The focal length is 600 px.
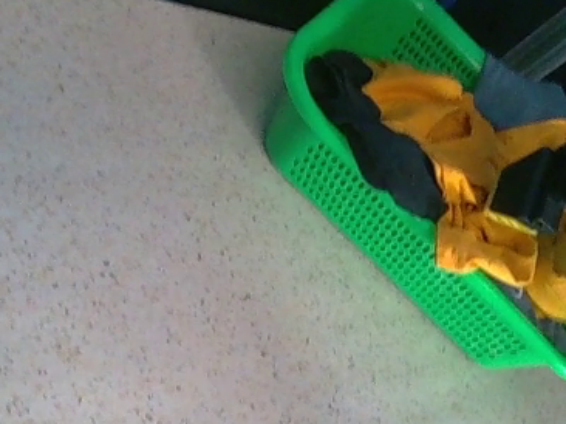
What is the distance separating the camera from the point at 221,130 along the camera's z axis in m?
0.514

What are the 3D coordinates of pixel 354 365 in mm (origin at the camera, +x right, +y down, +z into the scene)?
(57, 123, 474)

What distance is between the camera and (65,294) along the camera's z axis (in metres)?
0.371

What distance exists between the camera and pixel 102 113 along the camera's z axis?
0.453m

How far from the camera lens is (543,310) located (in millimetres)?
492

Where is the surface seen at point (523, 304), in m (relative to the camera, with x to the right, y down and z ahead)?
(0.190, 0.073, 0.477)

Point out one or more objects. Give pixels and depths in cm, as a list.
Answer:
- black shirt (384, 152): 41.6 cm

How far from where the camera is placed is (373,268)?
21.16 inches

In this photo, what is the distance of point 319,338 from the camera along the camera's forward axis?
1.533 ft

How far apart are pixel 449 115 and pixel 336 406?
10.73 inches

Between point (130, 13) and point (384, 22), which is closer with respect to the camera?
point (130, 13)

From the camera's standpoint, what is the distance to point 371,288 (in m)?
0.524

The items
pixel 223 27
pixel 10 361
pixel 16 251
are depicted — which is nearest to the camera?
pixel 10 361

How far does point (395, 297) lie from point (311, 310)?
97mm

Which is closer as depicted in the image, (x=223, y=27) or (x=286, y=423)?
(x=286, y=423)

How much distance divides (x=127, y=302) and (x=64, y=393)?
7.4 cm

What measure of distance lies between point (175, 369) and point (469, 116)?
34.5 cm

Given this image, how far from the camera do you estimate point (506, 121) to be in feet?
1.975
